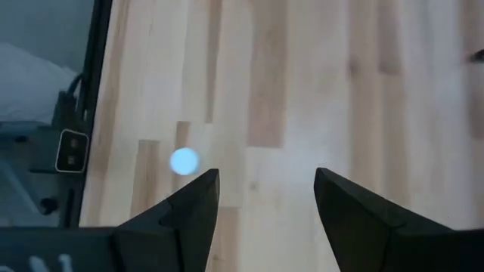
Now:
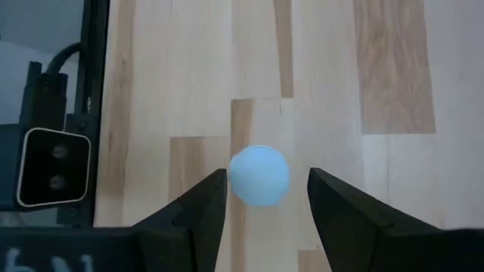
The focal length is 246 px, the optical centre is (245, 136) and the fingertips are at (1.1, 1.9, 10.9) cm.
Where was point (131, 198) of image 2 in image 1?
[110, 178]
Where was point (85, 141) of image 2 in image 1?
[86, 138]
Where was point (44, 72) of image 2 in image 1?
[66, 95]
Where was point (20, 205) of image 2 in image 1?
[56, 170]
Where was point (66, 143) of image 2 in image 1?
[77, 138]
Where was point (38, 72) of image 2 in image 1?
[64, 96]
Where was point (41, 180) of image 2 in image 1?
[65, 158]
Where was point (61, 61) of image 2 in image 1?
[74, 87]
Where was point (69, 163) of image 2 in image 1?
[77, 150]
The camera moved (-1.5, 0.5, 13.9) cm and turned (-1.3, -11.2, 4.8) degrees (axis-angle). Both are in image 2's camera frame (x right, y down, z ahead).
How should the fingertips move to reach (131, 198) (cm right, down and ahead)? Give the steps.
Same point in image 1: (110, 178)
Lens distortion: small
With the camera's turn undone = (110, 178) rotated by (1.3, 11.2, -4.8) degrees = (171, 177)
Shift in x = 171 - 131 = 40 px
Pixels from centre = 171 - 245 = -74 px
Depth = (focal length × move right - pixels from centre × move ahead) / shift = (246 × (-1.5) - (-74) × 13.9) / 40 = (-369 - (-1028.6)) / 40 = 659.6 / 40 = 16.5 cm
Right of the camera = (x - centre x) × depth / focal length = (131 - 245) × 16.5 / 246 = -7.6 cm
Down from the camera = (y - centre y) × depth / focal length = (198 - 136) × 16.5 / 246 = 4.2 cm
From the fingertips = (right, down, depth) - fingertips = (-7.6, 4.2, 16.5) - (1.1, 1.9, 10.9) = (-8.7, 2.3, 5.6) cm
Would the fingertips close on that exact spot? no
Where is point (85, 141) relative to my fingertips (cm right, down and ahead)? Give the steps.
Same point in image 1: (86, 138)
Lens distortion: small
With the camera's turn undone = (86, 138) rotated by (1.3, 11.2, -4.8) degrees = (148, 143)
Shift in x = 148 - 85 = 63 px
Pixels from centre = 148 - 245 = -97 px
Depth = (focal length × move right - pixels from centre × move ahead) / shift = (246 × (-1.5) - (-97) × 13.9) / 63 = (-369 - (-1348.3)) / 63 = 979.3 / 63 = 15.5 cm
Right of the camera ≈ -10.2 cm
Down from the camera ≈ 0.3 cm
From the fingertips = (right, down, depth) - fingertips = (-10.2, 0.3, 15.5) - (1.1, 1.9, 10.9) = (-11.3, -1.6, 4.6) cm
Would the fingertips close on that exact spot? no
